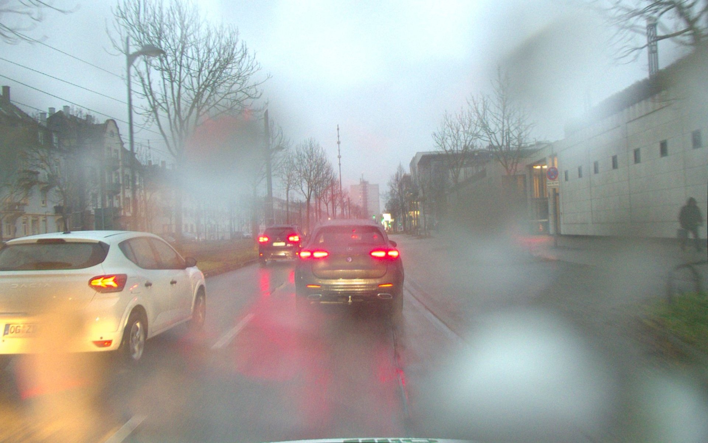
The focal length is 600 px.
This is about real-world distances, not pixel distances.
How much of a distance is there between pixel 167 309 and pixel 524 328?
480 centimetres

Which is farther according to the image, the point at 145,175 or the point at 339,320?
the point at 145,175

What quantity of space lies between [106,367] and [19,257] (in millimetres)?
1338

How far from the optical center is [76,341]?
225 inches

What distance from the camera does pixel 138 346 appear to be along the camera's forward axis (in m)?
6.44

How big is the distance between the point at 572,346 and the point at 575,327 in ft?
3.71

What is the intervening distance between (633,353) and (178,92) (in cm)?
1701

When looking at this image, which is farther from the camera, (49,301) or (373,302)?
(373,302)

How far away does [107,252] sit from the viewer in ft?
20.5

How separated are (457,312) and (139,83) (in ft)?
40.7

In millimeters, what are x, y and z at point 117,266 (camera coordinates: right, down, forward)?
(-2575, 488, 6322)

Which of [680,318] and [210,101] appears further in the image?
[210,101]

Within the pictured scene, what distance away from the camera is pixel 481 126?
20.3 meters

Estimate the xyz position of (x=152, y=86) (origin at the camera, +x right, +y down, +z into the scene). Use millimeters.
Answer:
(-7043, -4241, 20188)

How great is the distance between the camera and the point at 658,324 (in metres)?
7.28

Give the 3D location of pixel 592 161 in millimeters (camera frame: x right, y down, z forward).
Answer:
(12179, -2839, 31173)

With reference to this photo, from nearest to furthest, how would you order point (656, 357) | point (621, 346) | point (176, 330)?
point (656, 357) < point (621, 346) < point (176, 330)

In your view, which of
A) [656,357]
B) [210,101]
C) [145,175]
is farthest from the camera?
[145,175]

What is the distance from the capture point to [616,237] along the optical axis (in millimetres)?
28281

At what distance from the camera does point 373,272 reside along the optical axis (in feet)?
30.7

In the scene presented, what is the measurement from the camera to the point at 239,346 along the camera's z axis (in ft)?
26.1

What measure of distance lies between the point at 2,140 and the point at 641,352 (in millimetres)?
69295

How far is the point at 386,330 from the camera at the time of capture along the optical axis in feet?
30.0
